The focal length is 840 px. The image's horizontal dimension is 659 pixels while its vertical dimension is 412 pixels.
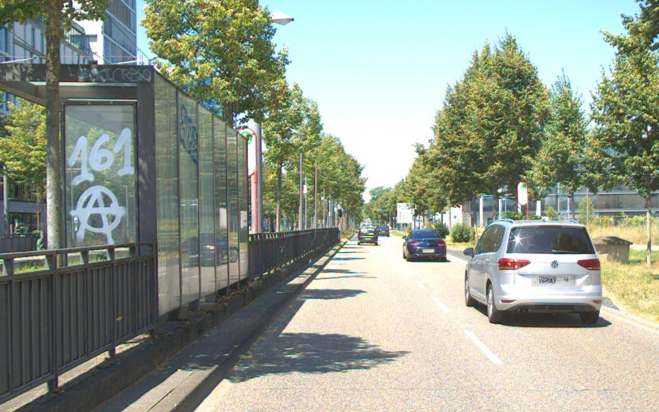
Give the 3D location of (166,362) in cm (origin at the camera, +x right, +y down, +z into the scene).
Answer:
(-164, 150, 857)

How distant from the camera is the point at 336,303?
17.3 m

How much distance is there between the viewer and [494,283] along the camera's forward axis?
1329cm

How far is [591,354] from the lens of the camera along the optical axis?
1033 centimetres

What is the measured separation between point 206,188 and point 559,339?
17.8 ft

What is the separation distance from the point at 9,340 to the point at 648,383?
6.17 meters

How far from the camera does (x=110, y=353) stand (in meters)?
7.27

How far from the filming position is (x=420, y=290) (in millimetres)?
20381

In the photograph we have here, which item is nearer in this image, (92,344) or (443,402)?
(92,344)

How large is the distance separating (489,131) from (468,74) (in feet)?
40.8

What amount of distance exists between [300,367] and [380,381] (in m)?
1.16

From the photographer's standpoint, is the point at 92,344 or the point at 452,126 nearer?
the point at 92,344

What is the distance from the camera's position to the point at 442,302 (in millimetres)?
17376

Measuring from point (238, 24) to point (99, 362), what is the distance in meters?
10.4

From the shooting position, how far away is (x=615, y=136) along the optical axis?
2784 cm

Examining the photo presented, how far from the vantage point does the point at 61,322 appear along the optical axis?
6.12 meters

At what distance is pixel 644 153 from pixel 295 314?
16.8 metres

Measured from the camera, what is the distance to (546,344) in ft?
36.4

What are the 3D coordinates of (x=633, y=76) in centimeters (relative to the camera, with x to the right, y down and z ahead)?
(1022, -415, 2798)

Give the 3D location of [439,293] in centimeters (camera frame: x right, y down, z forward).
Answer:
(257, 196, 1955)

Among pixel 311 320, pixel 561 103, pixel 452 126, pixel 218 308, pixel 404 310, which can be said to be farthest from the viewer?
pixel 452 126

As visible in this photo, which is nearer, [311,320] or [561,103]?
[311,320]

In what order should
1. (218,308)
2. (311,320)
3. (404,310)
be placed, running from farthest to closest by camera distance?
1. (404,310)
2. (311,320)
3. (218,308)
